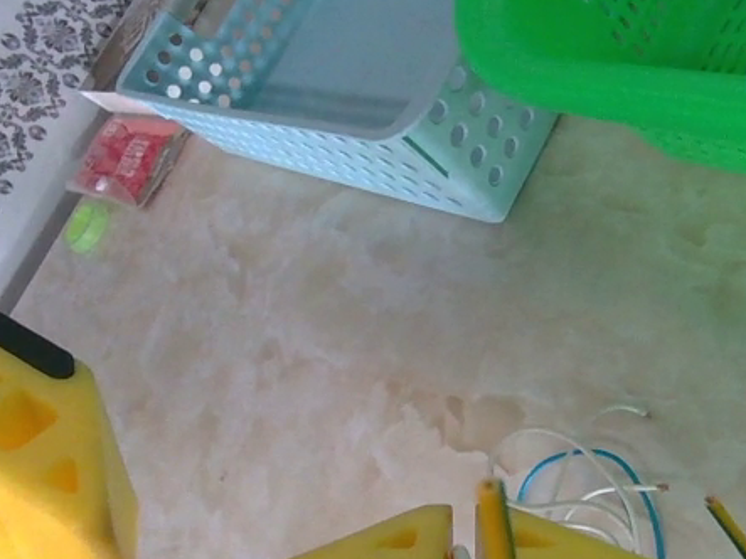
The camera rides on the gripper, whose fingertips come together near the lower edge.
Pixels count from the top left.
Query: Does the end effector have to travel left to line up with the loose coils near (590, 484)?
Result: no
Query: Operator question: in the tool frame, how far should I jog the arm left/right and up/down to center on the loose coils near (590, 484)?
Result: Go 4.4cm right and 8.9cm down.
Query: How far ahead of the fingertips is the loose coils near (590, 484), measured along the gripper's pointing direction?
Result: Close to 10.9cm.
